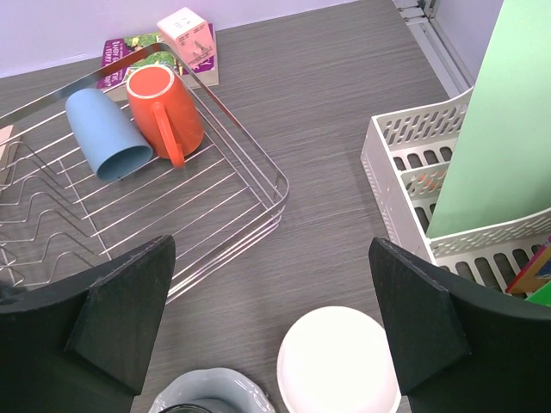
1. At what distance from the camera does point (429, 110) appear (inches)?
15.9 in.
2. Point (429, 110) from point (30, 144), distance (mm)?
598 mm.
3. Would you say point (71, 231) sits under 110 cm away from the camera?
Yep.
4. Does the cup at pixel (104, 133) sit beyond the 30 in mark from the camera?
Nope.
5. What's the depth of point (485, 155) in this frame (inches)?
12.0 in.
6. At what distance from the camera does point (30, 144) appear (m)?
0.540 m.
